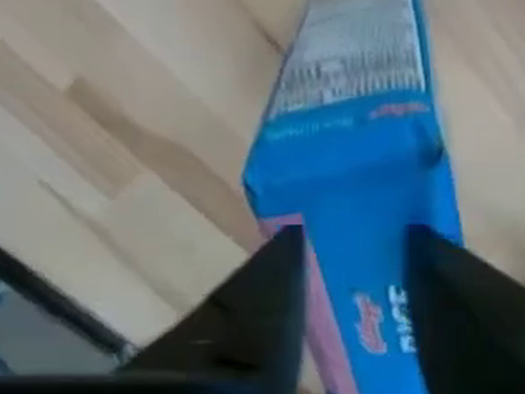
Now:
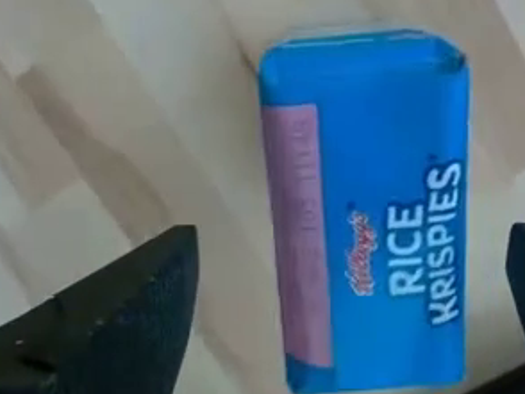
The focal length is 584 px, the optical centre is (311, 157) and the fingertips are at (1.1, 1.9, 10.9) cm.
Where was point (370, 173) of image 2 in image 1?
[366, 262]
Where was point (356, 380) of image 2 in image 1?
out of view
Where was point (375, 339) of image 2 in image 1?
[397, 381]
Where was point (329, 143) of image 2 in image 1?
[321, 246]
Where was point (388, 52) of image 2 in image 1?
[367, 137]
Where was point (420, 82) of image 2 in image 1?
[401, 174]
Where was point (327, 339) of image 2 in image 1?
[352, 385]
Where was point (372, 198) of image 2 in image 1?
[371, 282]
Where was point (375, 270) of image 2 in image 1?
[385, 335]
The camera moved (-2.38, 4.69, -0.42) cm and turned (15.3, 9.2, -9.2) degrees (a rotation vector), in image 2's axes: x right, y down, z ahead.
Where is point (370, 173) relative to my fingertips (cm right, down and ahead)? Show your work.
In image 1: (366, 262)
Lens distortion: small
With the camera's turn undone = (366, 262) rotated by (-15.3, -9.2, 9.2) degrees = (240, 436)
Shift in y = 436 - 173 = 263 px
Pixels from centre = 436 - 157 = 279 px
Depth = (focal length · move down - pixels from centre · move ahead) / shift = (584 · 4.69 - 279 · (-0.42)) / 263 = (2738.96 - (-117.18)) / 263 = 2856.14 / 263 = 10.9 cm
Right of the camera = (x - centre x) · depth / focal length = (370 - 311) · 10.9 / 584 = 1.1 cm
Down from the camera = (y - centre y) · depth / focal length = (173 - 157) · 10.9 / 584 = 0.3 cm
Offset = (right, down, depth) - fingertips = (1.1, 0.3, 10.9) - (1.1, 1.9, 10.9) = (0.0, -1.6, 0.0) cm
Would the fingertips close on that exact spot? maybe
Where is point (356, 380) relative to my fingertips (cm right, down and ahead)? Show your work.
In image 1: out of view, so can't triangulate
Depth ≈ 11.9 cm
Right of the camera = (x - centre x) · depth / focal length = (356 - 311) · 11.9 / 584 = 0.9 cm
Down from the camera = (y - centre y) · depth / focal length = (380 - 157) · 11.9 / 584 = 4.5 cm
Offset = (right, down, depth) - fingertips = (0.9, 4.5, 11.9) - (1.1, 1.9, 10.9) = (-0.2, 2.6, 1.0) cm
Would the fingertips close on that exact spot? no
